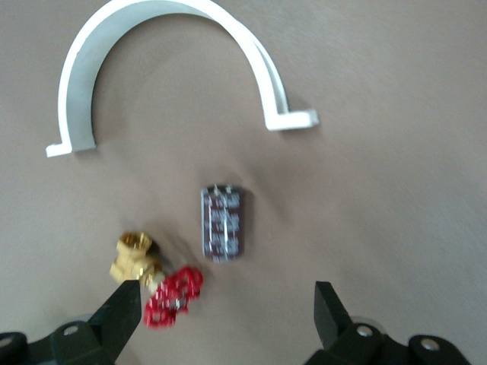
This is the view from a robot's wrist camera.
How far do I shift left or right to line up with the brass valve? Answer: Estimate: 74 mm to the left.
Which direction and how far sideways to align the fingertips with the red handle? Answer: 39 mm to the left or so.
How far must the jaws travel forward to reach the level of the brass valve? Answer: The brass valve is 63 mm ahead.
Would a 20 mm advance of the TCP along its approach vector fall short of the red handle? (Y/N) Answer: Y
